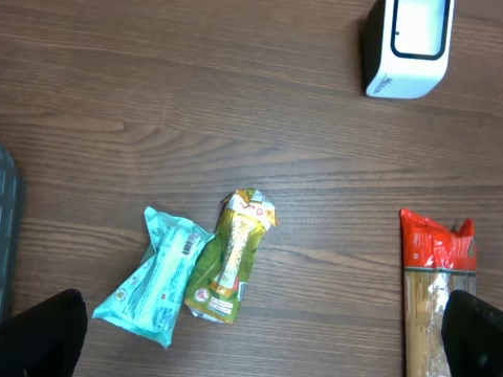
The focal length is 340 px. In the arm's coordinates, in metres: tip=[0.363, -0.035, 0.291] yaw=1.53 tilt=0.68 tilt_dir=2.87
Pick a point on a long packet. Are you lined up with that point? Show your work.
Long packet: at (219, 279)
Where the gripper would land, going straight down: (210, 272)
Gap right in the image: about 0.009 m
Gap up in the image: about -0.006 m
Image right, in the arm's axes = (cos(yaw), sin(yaw)) = (cos(1.53), sin(1.53)) = (0.041, 0.999)
Image up, in the arm's axes = (-sin(yaw), cos(yaw)) = (-0.999, 0.041)
Move = gap right * image right + gap up * image up = 0.009 * (0.041, 0.999) + (-0.006) * (-0.999, 0.041) = (0.006, 0.009) m
New position = tip + move = (0.363, -0.035) + (0.006, 0.009) = (0.369, -0.026) m
Length of the move = sqrt(0.006^2 + 0.009^2) = 0.011 m
Lined up (within 0.02 m)? 0.011 < 0.02, so yes
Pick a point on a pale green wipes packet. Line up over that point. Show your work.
Pale green wipes packet: at (143, 307)
Where the gripper would land, going straight down: (210, 272)
Gap right in the image: about -0.065 m
Gap up in the image: about -0.034 m
Image right, in the arm's axes = (cos(yaw), sin(yaw)) = (cos(1.53), sin(1.53)) = (0.041, 0.999)
Image up, in the arm's axes = (-sin(yaw), cos(yaw)) = (-0.999, 0.041)
Move = gap right * image right + gap up * image up = -0.065 * (0.041, 0.999) + (-0.034) * (-0.999, 0.041) = (0.031, -0.066) m
New position = tip + move = (0.363, -0.035) + (0.031, -0.066) = (0.394, -0.101) m
Length of the move = sqrt(0.031^2 + (-0.066)^2) = 0.073 m
Lined up already (within 0.02 m)? 0.073 >= 0.02, so no
